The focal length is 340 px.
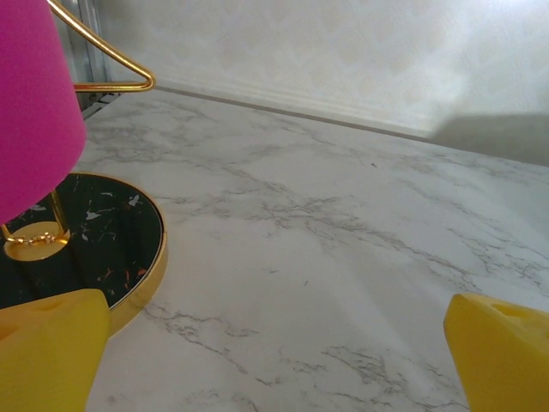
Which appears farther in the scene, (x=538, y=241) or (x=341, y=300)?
(x=538, y=241)

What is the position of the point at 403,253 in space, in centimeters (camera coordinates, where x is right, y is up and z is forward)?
(10.8, -4.1, 27.8)

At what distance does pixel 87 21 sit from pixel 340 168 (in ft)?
1.232

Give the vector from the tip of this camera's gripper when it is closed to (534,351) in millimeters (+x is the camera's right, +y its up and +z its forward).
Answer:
(51, 0, -29)

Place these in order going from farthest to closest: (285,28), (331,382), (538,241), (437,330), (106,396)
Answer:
(285,28)
(538,241)
(437,330)
(331,382)
(106,396)

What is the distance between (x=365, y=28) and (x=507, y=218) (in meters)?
0.267

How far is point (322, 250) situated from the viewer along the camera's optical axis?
26.9 cm

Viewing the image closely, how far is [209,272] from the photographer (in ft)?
0.774

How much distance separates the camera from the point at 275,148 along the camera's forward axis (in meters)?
0.384

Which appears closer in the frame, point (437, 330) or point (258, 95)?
point (437, 330)

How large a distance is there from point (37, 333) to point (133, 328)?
14.2 centimetres

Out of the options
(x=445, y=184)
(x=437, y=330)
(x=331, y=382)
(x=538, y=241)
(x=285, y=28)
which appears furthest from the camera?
(x=285, y=28)

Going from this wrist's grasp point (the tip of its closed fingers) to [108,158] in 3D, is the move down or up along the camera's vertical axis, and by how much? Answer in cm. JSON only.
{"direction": "up", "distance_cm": 7.5}

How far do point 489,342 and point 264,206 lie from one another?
0.232 metres

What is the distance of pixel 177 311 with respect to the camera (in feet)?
0.686

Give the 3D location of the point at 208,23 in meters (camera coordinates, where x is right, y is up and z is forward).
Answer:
(-0.082, 0.230, 0.424)

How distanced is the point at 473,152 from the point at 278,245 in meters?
0.343

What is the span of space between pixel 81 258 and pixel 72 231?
0.027m

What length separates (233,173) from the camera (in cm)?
33.4

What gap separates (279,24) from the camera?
1.356 ft

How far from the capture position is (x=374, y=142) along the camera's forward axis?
43.2 cm

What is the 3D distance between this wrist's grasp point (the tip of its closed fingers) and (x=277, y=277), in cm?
14.7

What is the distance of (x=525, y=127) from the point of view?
449 mm

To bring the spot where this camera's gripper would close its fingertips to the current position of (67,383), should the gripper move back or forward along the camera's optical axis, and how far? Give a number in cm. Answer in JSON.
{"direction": "back", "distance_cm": 1.8}

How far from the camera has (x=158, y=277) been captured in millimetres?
216

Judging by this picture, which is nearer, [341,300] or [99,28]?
[341,300]

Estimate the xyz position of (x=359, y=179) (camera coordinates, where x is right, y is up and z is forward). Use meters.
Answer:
(0.092, 0.026, 0.357)
